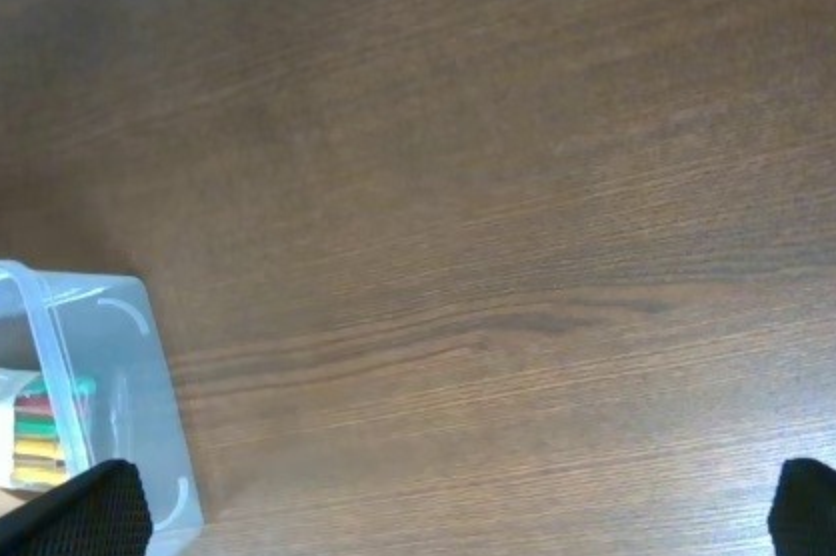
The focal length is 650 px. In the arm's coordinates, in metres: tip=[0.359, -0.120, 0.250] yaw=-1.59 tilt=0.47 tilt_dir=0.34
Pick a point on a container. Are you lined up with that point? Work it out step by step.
Container: at (63, 331)
Spot straight below the gripper: (537, 325)
Error right in the picture ≈ -0.222 m
Error up in the picture ≈ 0.000 m
Picture right, in the arm's axes = (cos(yaw), sin(yaw)) = (cos(-1.59), sin(-1.59)) = (-0.019, -1.000)
Picture up, in the arm's axes = (-sin(yaw), cos(yaw)) = (1.000, -0.019)
Move = error right × picture right + error up × picture up = -0.222 × (-0.019, -1.000) + 0.000 × (1.000, -0.019) = (0.004, 0.222) m
New position = tip + move = (0.359, -0.120) + (0.004, 0.222) = (0.363, 0.102) m
Length of the move = √(0.004² + 0.222²) = 0.222 m
Lined up (within 0.02 m)? 0.222 ≥ 0.02, so no
